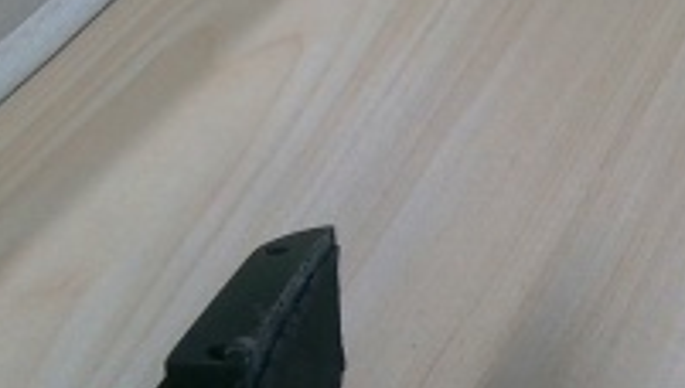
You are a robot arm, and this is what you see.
Which would the camera see as farther away: the surface at (294, 97) or the surface at (451, 369)?
the surface at (294, 97)
How far away does the surface at (103, 114) sit from the point where this was shot, in millimetres?
192 millimetres
If I'm looking through this camera, how far away is the surface at (250, 35), in millimetres?
202 millimetres
From where this photo was taken, how far away is the surface at (546, 314), in millimetres?
157 millimetres
Quick one: depth of the surface at (414, 117), in millimetres?
185 millimetres
Estimate the distance that separates the surface at (103, 114) and the surface at (557, 348). In millimetres, please.
121 millimetres
Tell me the distance between the camera and the surface at (557, 348). In millimetres, please.
153 millimetres
